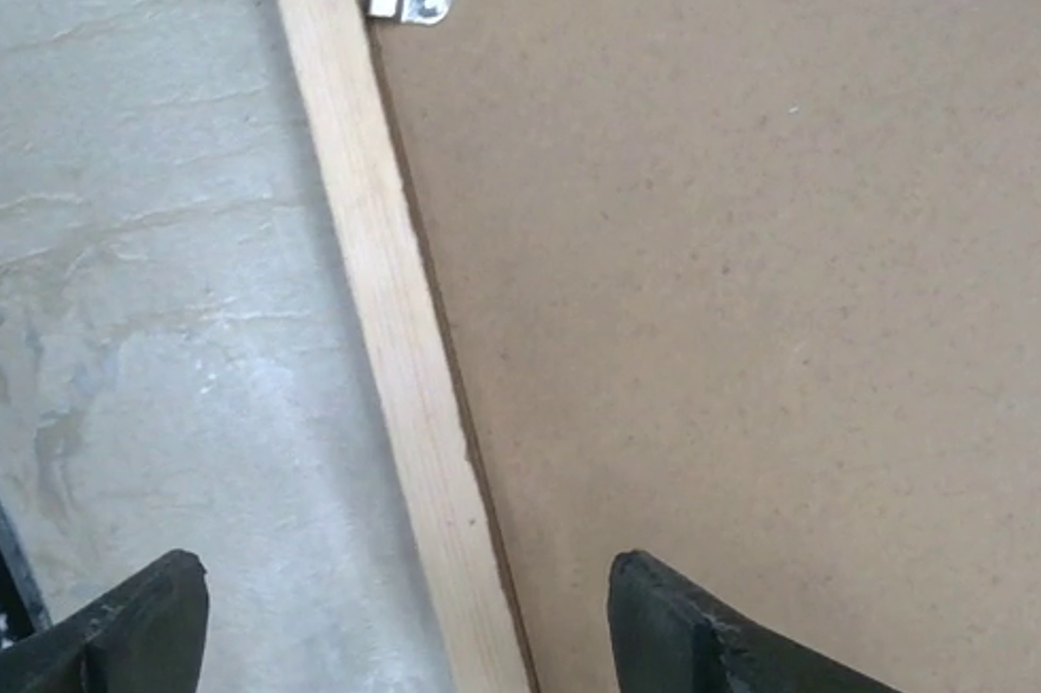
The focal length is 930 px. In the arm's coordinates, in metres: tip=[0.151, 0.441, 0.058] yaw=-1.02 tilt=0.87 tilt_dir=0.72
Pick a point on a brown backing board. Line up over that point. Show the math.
Brown backing board: pixel (859, 205)
Where the gripper would land: (437, 550)
Offset right in the image ~ 0.076 m
Offset up in the image ~ 0.063 m
Image right, in the arm's axes = (cos(yaw), sin(yaw)) = (cos(-1.02), sin(-1.02)) = (0.523, -0.852)
Image up, in the arm's axes = (-sin(yaw), cos(yaw)) = (0.852, 0.523)
Move = offset right * image right + offset up * image up = 0.076 * (0.523, -0.852) + 0.063 * (0.852, 0.523) = (0.093, -0.032) m
Goal = tip + move = (0.151, 0.441) + (0.093, -0.032) = (0.244, 0.409) m
Distance to move = sqrt(0.093**2 + (-0.032)**2) = 0.098 m
Lined up to begin with (within 0.02 m)? 0.098 >= 0.02, so no
